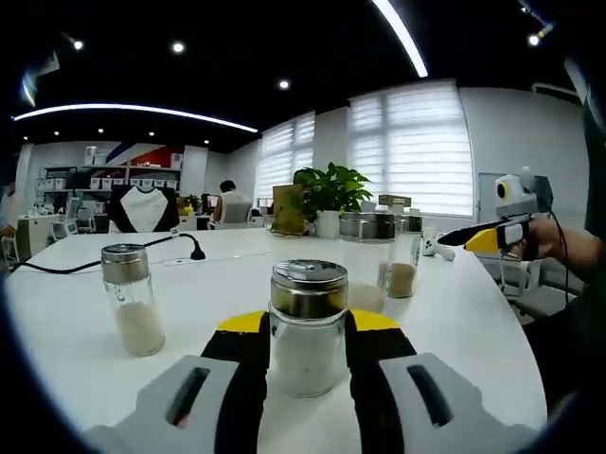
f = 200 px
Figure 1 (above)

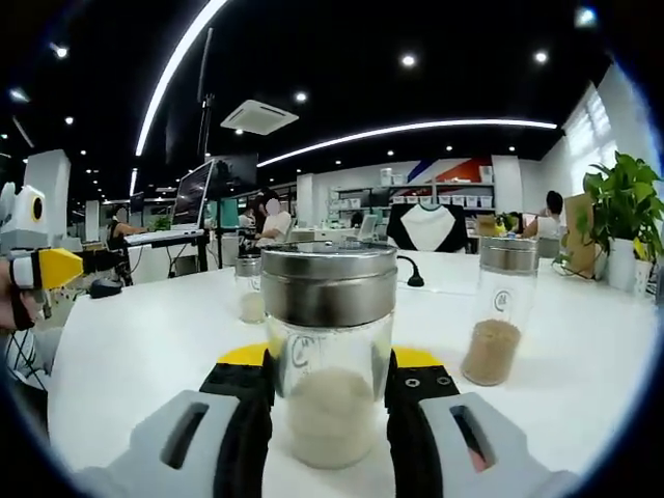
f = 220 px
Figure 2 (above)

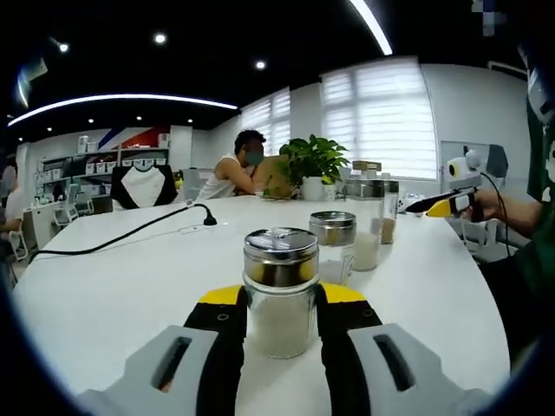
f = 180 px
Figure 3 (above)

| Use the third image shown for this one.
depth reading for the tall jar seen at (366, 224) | 0.21 m |
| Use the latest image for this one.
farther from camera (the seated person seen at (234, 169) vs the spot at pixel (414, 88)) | the spot at pixel (414, 88) |
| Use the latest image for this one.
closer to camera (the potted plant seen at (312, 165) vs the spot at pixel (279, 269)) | the spot at pixel (279, 269) |
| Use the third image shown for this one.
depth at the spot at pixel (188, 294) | 0.17 m |
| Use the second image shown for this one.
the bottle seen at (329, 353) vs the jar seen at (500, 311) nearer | the bottle |
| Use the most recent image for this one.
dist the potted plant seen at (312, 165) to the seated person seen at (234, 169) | 0.60 m |
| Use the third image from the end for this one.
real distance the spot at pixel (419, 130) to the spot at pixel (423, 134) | 0.08 m |
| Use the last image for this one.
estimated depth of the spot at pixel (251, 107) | 3.72 m |
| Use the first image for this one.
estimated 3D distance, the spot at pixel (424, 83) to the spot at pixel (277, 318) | 3.03 m |
